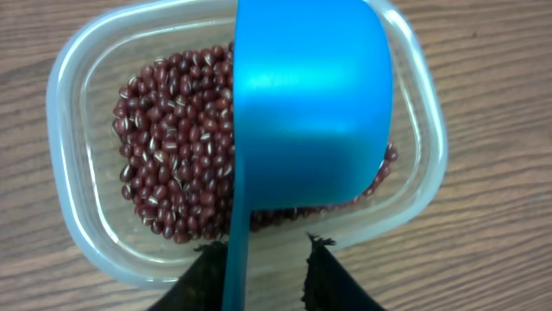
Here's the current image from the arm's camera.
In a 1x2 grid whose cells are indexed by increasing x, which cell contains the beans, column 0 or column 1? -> column 0
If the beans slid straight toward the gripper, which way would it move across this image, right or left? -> right
